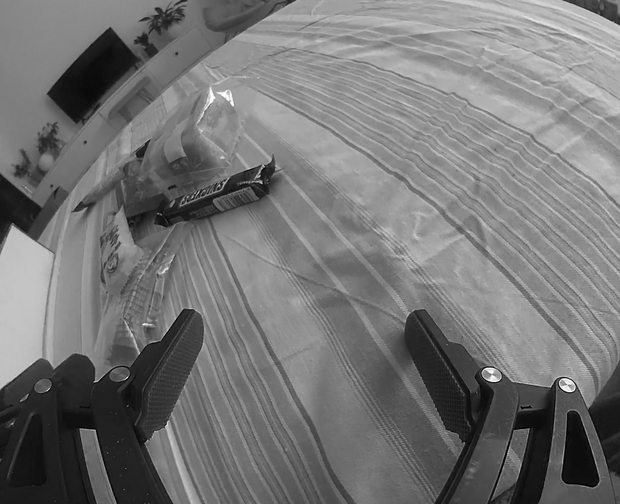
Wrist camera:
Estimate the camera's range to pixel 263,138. Maybe 23.1 centimetres.
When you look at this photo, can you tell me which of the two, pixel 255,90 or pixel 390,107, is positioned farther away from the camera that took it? Pixel 255,90 is deeper.
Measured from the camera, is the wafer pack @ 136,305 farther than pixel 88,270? no
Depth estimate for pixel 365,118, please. That's 19.3 centimetres.
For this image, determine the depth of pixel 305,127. It's 21.5 centimetres away.
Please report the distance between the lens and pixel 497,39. 17.7 centimetres, roughly.
